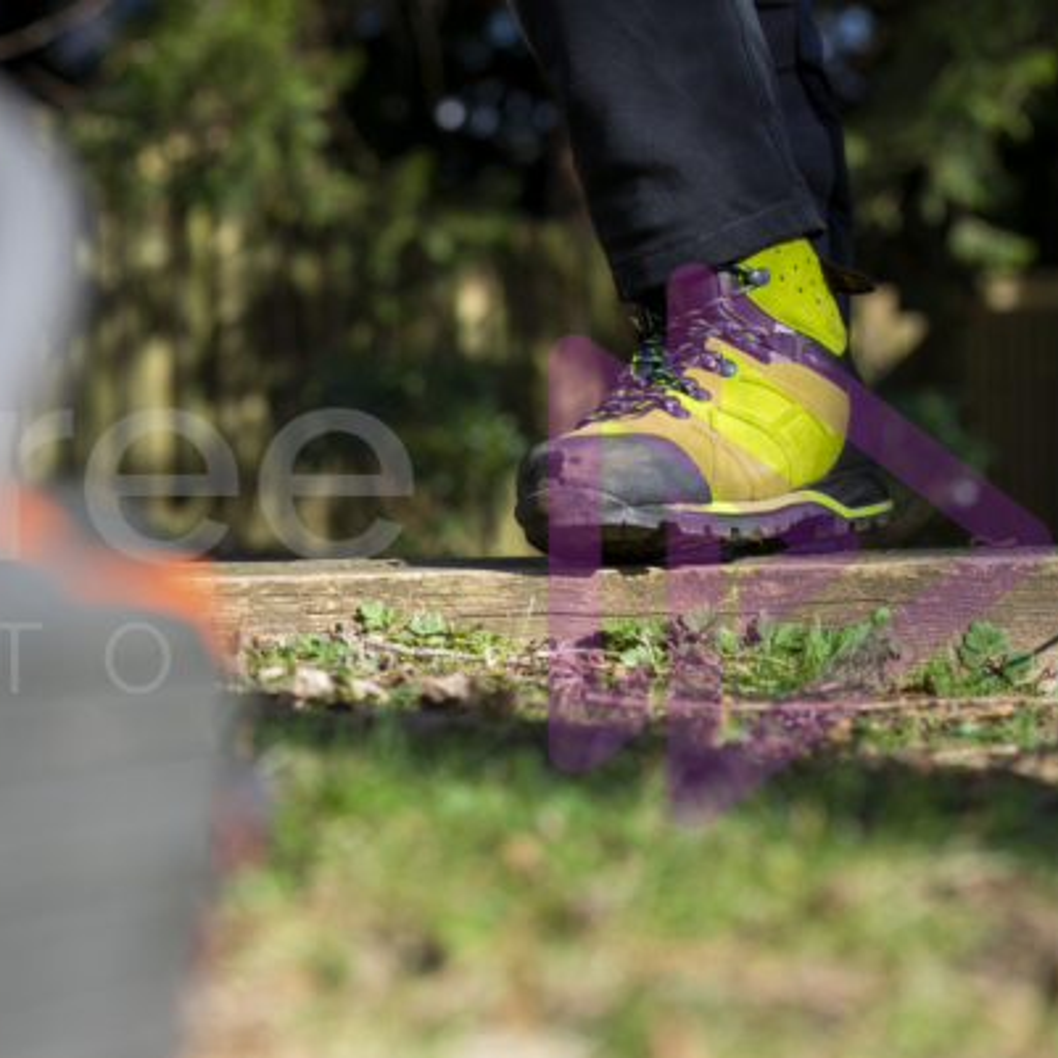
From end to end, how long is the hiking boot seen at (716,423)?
33cm.
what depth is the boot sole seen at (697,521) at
158cm.
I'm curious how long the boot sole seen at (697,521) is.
29cm.
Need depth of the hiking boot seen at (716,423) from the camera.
163cm.
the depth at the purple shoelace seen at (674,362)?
169cm.
